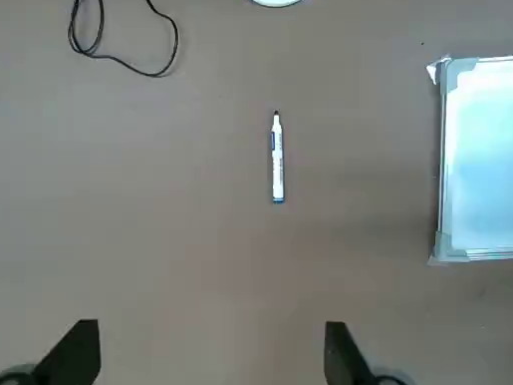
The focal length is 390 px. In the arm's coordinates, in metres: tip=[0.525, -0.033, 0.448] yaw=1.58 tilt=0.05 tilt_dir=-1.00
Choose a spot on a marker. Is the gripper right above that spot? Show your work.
Marker: pixel (277, 159)
Where the gripper would land: (245, 191)
Error right in the image ~ 0.047 m
Error up in the image ~ 0.050 m
Image right, in the arm's axes = (cos(yaw), sin(yaw)) = (cos(1.58), sin(1.58)) = (-0.009, 1.000)
Image up, in the arm's axes = (-sin(yaw), cos(yaw)) = (-1.000, -0.009)
Move = error right * image right + error up * image up = 0.047 * (-0.009, 1.000) + 0.050 * (-1.000, -0.009) = (-0.050, 0.047) m
Goal = tip + move = (0.525, -0.033) + (-0.050, 0.047) = (0.475, 0.014) m
Distance to move = sqrt((-0.050)**2 + 0.047**2) = 0.069 m
Lined up (within 0.02 m)? 0.069 >= 0.02, so no
